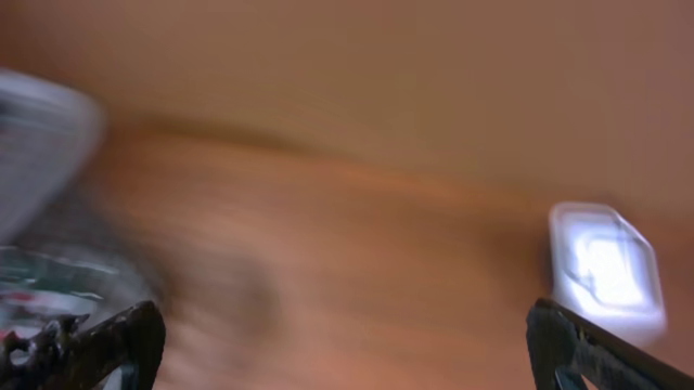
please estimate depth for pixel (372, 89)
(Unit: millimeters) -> About 469 mm from the camera.
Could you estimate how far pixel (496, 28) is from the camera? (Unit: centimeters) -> Estimated at 37.2 cm.
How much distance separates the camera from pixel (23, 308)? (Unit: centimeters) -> Somewhere near 40.5 cm.
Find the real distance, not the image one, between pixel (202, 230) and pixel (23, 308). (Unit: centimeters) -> Roughly 21.4 cm in a straight line.
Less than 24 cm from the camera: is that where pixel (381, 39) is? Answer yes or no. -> No
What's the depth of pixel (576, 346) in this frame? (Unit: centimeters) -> I'd estimate 7.4 cm.
